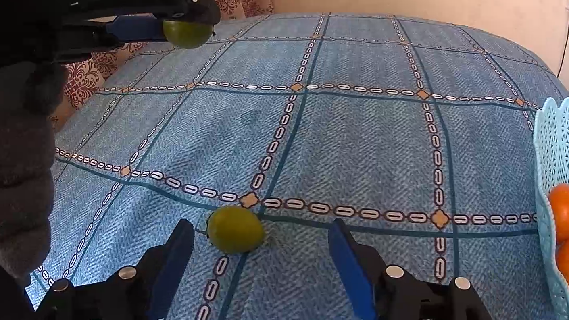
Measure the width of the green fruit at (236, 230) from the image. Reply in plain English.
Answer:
I'd say 0.031 m.
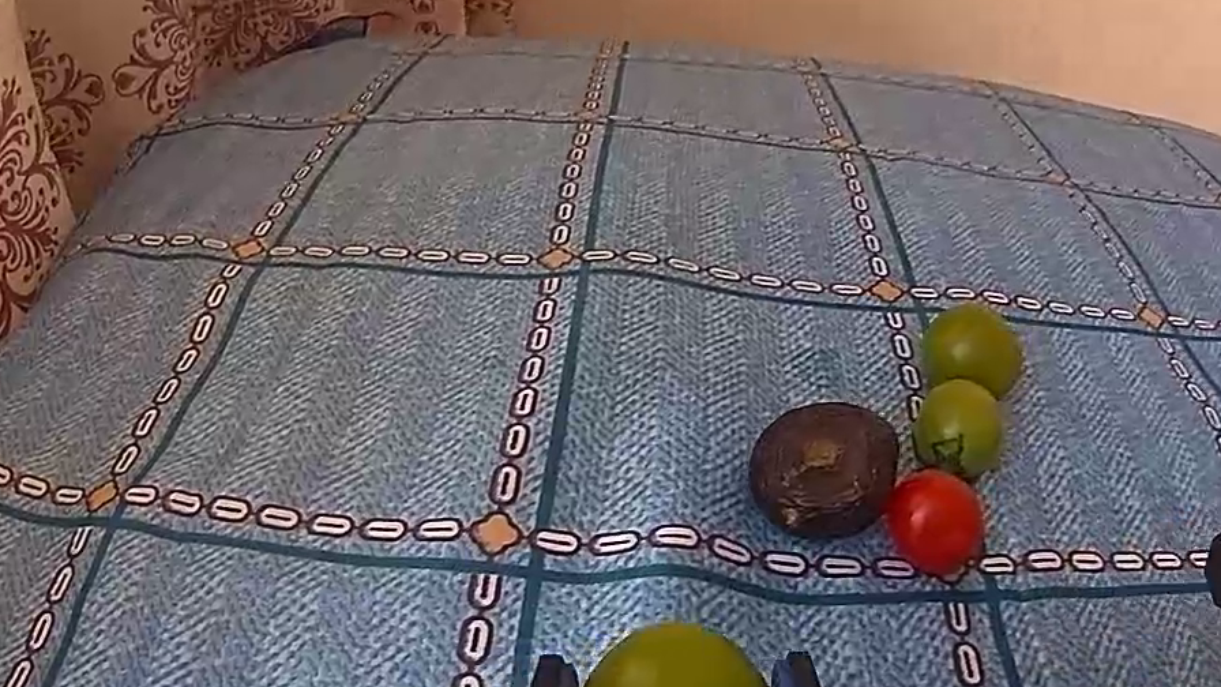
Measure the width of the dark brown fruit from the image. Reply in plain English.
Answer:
I'd say 0.039 m.
